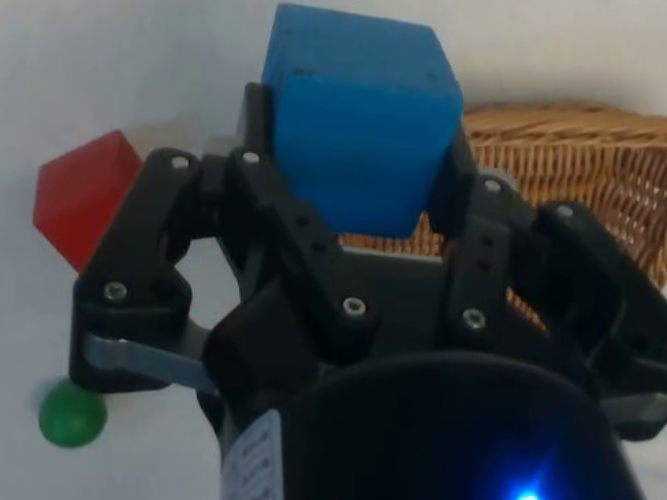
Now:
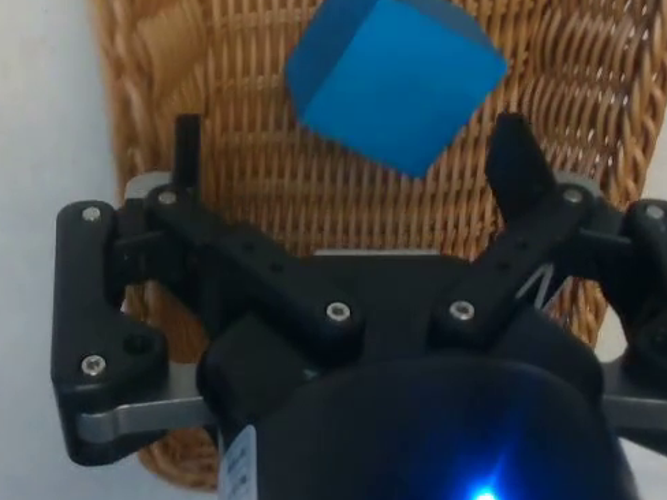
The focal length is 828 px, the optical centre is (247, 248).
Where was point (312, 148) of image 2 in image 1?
hidden
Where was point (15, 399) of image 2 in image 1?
[194, 425]
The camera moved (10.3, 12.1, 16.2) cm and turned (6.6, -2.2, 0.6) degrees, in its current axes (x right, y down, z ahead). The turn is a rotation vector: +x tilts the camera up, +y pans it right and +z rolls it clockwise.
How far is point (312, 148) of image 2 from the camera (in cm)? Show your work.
Match in image 1: hidden, so can't triangulate
Estimated depth ≈ 33.5 cm
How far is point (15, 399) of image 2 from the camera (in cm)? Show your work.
Match in image 1: (194, 425)
Lens distortion: small
Corrected for the turn = (194, 425) rotated by (-6.6, 2.2, -0.6) degrees = (227, 528)
Disparity in x = 227 - 15 = 212 px
Pixels from centre = 227 - 247 = -20 px
Depth = (focal length · move right - pixels from centre · move ahead) / disparity = (828 · 10.3 - (-20) · 16.2) / 212 = (8528.4 - (-324)) / 212 = 8852.4 / 212 = 41.8 cm
